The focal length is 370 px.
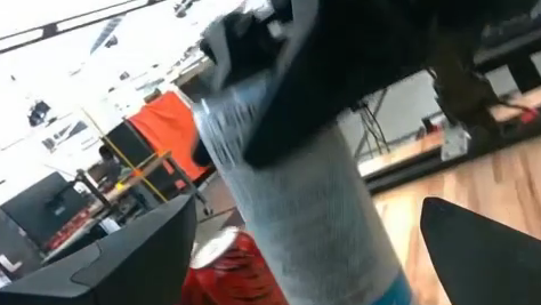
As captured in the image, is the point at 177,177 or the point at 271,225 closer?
the point at 271,225

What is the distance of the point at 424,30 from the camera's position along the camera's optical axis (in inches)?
5.02

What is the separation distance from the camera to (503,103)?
2.184ft

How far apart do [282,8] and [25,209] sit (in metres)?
3.158

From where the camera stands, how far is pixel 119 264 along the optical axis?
0.066 m

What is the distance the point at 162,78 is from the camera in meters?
5.306

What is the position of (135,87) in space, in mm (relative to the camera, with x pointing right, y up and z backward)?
(-1868, 900, -5114)

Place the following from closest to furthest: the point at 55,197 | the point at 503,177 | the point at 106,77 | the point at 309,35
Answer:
the point at 309,35 < the point at 503,177 < the point at 55,197 < the point at 106,77

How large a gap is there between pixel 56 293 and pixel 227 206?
14.097 feet

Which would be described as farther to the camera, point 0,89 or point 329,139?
point 0,89

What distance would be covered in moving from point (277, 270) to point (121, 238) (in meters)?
0.095

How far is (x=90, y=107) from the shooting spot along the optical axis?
4826 millimetres

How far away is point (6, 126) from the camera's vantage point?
4.234 metres

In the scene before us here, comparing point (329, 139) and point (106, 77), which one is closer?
point (329, 139)

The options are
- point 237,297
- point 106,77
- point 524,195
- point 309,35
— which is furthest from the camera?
point 106,77

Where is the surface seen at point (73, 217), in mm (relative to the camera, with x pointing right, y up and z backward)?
(-1615, -533, -3047)

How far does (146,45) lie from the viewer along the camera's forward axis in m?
5.148

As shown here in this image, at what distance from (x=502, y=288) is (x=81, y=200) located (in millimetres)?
3566

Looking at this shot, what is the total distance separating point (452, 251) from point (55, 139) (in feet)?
17.190

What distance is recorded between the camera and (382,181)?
2.676 feet

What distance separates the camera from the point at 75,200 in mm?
3152

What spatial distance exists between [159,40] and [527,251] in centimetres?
562.2

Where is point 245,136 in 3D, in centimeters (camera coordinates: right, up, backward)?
(-0.9, 0.6, -13.4)
